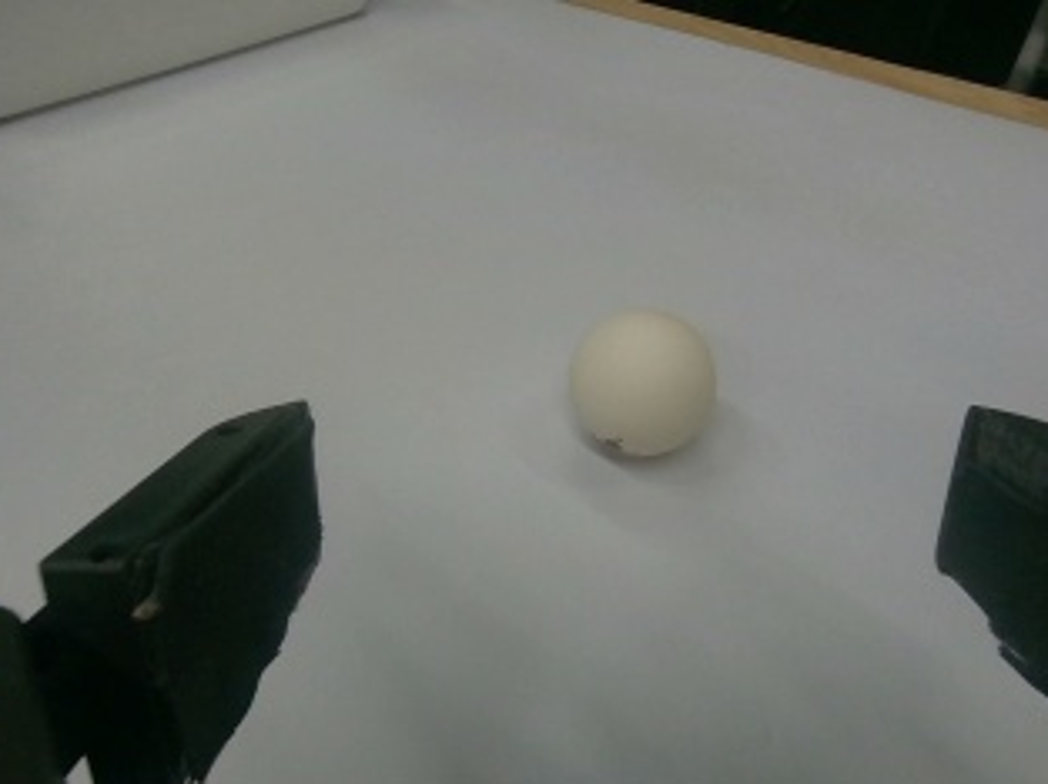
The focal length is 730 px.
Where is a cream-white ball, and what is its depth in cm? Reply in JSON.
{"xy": [641, 366], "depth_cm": 18.6}
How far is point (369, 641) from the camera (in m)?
0.169
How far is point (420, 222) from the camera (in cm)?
29.8
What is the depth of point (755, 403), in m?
0.226
